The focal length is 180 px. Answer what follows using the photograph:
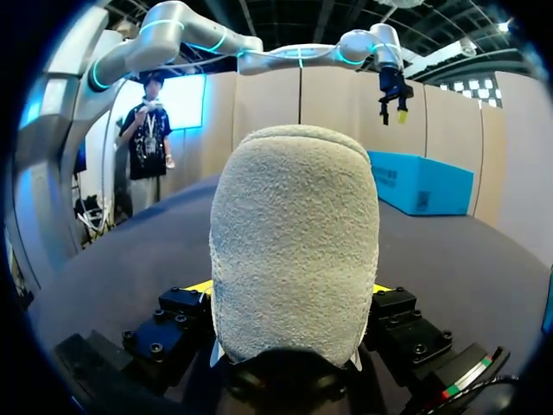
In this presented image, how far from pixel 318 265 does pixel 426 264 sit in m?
0.217

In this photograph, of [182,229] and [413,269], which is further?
[182,229]

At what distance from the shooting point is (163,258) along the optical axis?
0.183 meters

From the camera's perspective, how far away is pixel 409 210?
0.361 metres

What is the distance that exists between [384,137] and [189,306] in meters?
1.979

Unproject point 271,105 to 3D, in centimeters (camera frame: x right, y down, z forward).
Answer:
(-16.3, -102.2, 152.3)

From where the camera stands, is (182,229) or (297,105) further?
(297,105)

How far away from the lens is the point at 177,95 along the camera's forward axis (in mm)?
1400

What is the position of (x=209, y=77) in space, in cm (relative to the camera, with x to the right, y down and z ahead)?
(-89.1, -152.2, 148.2)

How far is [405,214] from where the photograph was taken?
0.365 meters

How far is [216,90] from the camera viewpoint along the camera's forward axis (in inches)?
61.49

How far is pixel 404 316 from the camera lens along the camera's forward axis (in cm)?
6.2

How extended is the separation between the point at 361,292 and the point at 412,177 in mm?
399

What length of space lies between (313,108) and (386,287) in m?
1.673

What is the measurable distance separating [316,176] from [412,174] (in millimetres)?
402

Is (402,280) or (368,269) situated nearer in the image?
(368,269)

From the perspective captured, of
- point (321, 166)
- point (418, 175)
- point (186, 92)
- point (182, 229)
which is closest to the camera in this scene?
point (321, 166)

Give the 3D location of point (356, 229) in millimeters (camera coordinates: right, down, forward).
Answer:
(24, 6, 62)

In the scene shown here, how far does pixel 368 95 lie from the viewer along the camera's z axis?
4.820ft

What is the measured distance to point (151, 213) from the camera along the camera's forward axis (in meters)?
0.328

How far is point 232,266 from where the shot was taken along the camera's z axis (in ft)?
0.202

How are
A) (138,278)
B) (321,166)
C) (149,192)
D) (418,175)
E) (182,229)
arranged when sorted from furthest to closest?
(149,192) > (418,175) > (182,229) > (138,278) > (321,166)

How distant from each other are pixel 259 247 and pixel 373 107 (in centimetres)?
200.4
